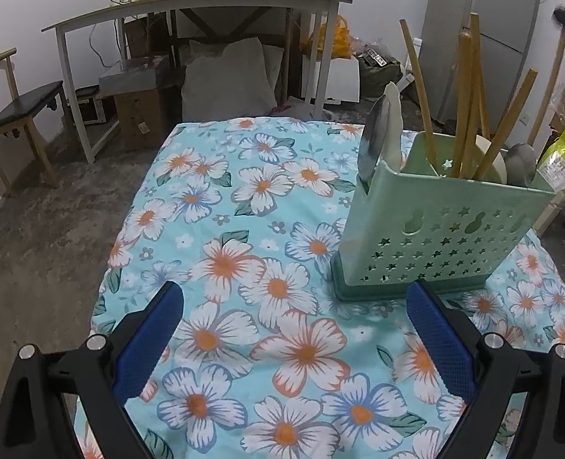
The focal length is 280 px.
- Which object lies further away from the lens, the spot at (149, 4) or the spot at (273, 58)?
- the spot at (273, 58)
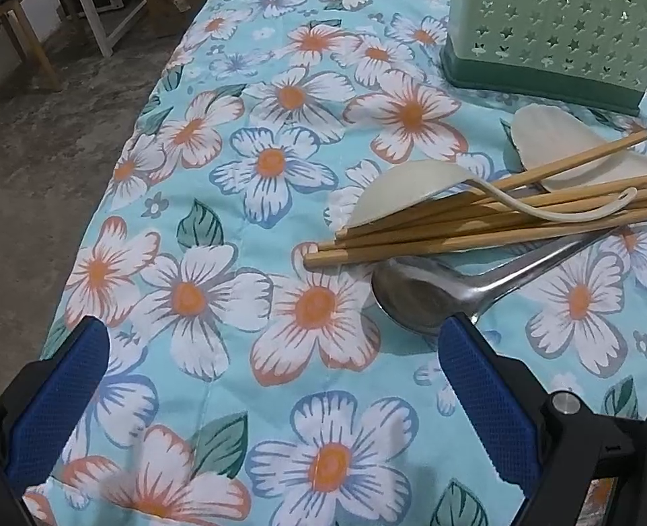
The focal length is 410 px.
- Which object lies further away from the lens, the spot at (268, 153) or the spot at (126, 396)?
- the spot at (268, 153)
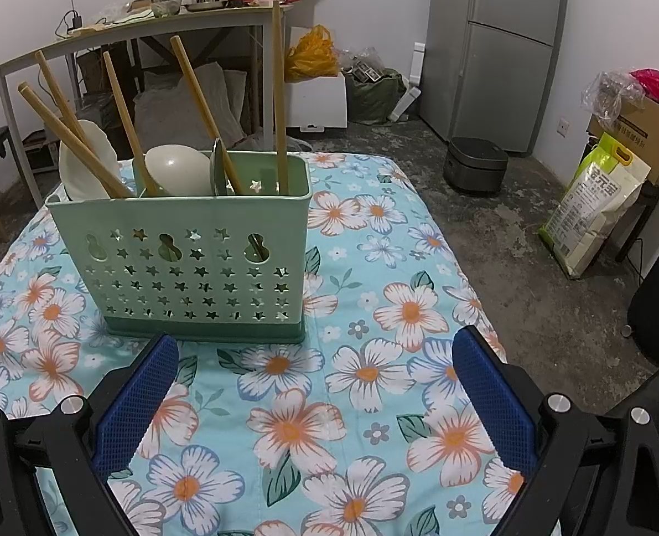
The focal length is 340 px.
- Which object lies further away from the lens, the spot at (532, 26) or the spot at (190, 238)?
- the spot at (532, 26)
